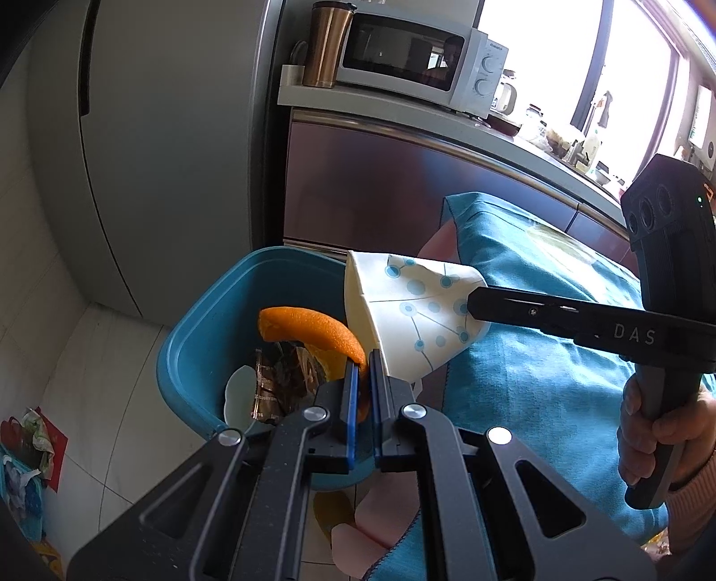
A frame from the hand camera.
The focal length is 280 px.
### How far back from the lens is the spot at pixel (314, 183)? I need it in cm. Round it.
56

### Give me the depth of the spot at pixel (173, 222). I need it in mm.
514

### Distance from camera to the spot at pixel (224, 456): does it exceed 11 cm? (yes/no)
no

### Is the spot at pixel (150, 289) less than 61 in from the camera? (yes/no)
yes

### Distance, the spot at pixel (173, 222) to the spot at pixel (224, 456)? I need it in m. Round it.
0.63

